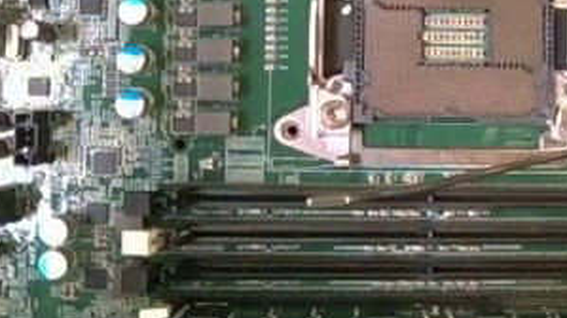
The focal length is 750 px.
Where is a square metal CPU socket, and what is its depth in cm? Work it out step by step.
Pixel: (456, 27)
Endpoints: (356, 34), (551, 37)
Apparent size = √((551 - 356)² + (37 - 34)²) = 195 px
True size ≈ 5.8 cm
Depth = focal length · true size / apparent size = 750 · 5.8 / 195 = 22.3 cm
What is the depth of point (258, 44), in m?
0.22
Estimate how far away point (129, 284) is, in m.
0.20
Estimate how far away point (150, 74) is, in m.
0.22
